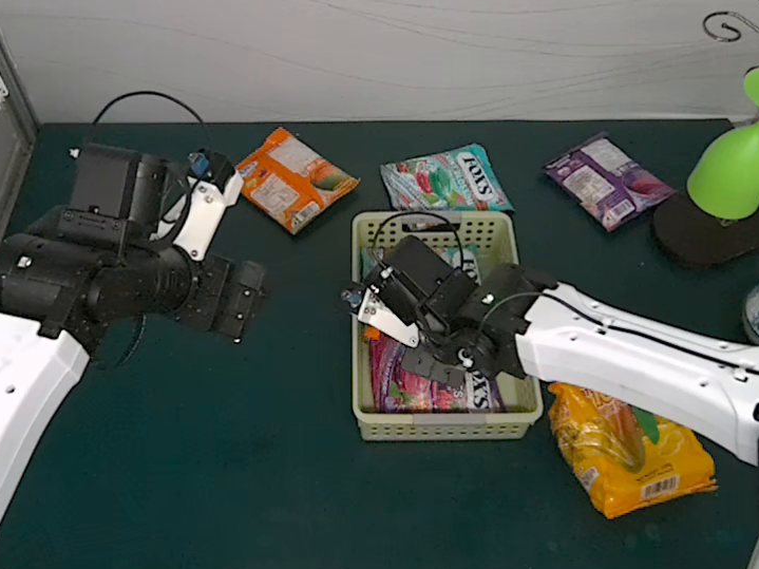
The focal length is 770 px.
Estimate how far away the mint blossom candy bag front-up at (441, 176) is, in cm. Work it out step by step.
Real size: about 18.2 cm
Opposite edges: (381, 176), (501, 176)
Size in the image = 501 - 381 = 120 px
Distance = focal length * real size / size in the image = 770 * 18.2 / 120 = 116.8 cm
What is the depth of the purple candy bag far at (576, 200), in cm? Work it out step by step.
Real size: about 14.3 cm
Opposite edges: (542, 166), (609, 233)
Size in the image = sqrt((609 - 542)^2 + (233 - 166)^2) = 95 px
Distance = focal length * real size / size in the image = 770 * 14.3 / 95 = 115.9 cm
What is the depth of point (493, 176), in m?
1.17
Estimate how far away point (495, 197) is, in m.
1.14
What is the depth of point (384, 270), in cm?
72.8
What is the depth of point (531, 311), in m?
0.69
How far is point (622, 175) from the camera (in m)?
1.16
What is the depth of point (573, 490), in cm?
87.9
